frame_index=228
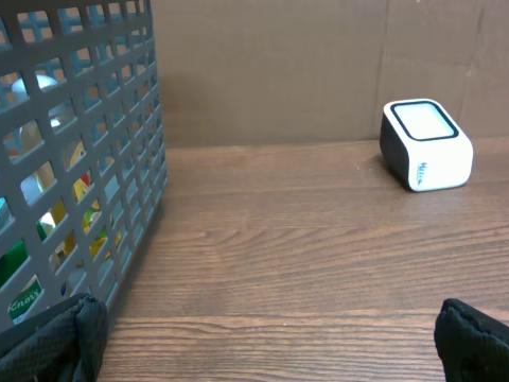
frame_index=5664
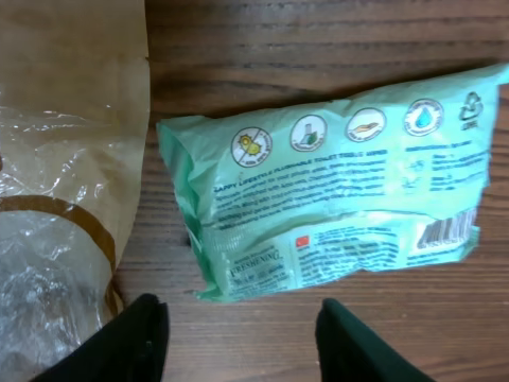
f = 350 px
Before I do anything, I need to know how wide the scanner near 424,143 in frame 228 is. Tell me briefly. The scanner near 424,143 in frame 228 is approximately 122 mm in width.
